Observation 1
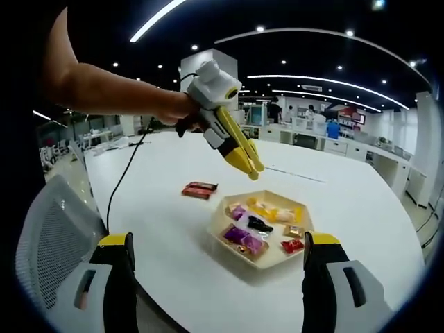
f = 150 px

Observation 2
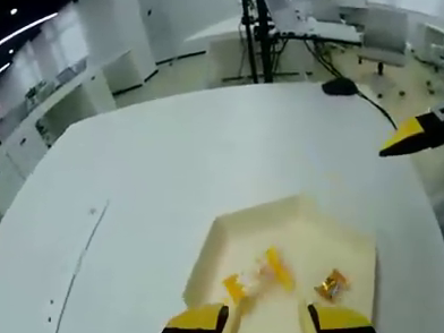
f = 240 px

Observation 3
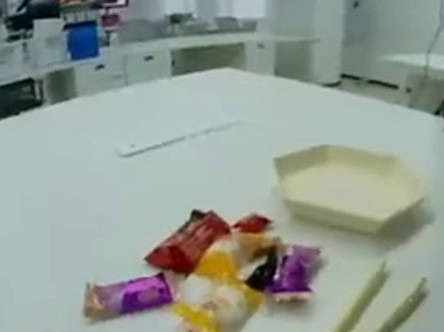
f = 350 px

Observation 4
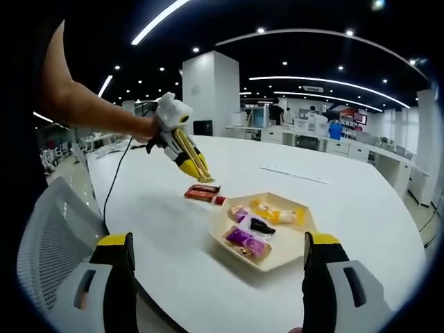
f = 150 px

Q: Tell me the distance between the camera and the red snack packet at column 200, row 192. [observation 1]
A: 39.4 cm.
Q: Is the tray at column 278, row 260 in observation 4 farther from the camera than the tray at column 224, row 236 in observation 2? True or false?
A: False.
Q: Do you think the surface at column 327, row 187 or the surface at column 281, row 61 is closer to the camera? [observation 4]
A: The surface at column 327, row 187.
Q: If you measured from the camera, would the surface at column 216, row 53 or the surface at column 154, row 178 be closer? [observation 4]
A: The surface at column 154, row 178.
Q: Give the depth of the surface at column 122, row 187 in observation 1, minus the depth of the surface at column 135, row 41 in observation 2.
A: -307.2 cm.
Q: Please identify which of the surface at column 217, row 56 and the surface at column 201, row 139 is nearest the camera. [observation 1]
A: The surface at column 201, row 139.
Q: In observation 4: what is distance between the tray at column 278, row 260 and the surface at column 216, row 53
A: 359.3 cm.
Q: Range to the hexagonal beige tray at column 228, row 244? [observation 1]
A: 22.0 cm.
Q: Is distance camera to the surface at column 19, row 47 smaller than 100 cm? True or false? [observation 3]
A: False.
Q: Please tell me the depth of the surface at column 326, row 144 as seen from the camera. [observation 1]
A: 182.5 cm.
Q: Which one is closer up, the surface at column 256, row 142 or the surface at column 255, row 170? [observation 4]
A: The surface at column 255, row 170.
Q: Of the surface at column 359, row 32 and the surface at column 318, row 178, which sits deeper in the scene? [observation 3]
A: The surface at column 359, row 32.
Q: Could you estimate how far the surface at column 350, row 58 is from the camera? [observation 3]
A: 484.6 cm.
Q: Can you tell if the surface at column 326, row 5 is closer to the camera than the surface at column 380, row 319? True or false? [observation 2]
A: False.
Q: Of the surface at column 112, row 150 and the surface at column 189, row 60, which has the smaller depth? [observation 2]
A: The surface at column 112, row 150.
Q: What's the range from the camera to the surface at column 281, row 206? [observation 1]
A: 32.3 cm.
